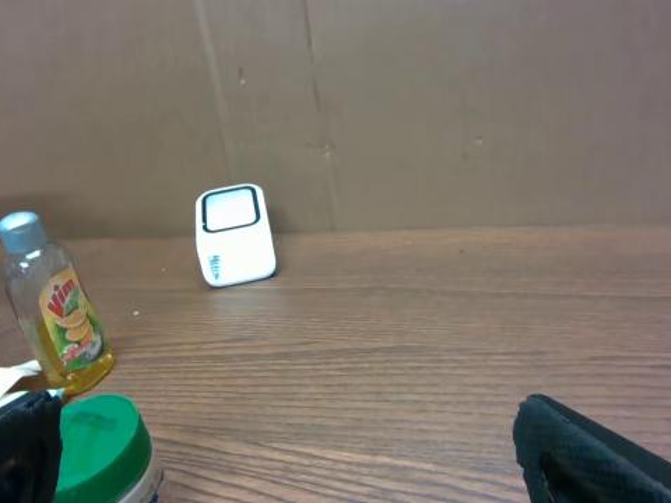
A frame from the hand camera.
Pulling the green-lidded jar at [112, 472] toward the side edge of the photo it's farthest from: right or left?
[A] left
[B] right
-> [B]
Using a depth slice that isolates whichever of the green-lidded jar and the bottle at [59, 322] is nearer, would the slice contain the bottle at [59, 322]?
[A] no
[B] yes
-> [A]
